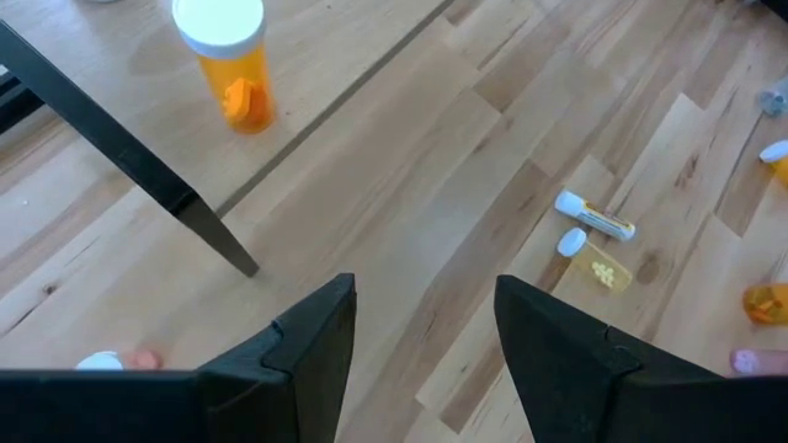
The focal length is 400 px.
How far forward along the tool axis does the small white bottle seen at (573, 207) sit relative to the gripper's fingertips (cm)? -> 24.6cm
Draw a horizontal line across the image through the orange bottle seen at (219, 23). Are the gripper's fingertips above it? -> no
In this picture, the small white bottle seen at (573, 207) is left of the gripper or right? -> right
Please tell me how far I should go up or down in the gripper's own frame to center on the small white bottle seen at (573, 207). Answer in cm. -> 5.2cm down
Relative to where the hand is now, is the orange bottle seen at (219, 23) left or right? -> left
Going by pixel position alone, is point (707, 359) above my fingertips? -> no
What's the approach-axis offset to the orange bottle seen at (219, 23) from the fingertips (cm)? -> 3.6cm
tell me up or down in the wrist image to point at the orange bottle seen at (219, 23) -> up
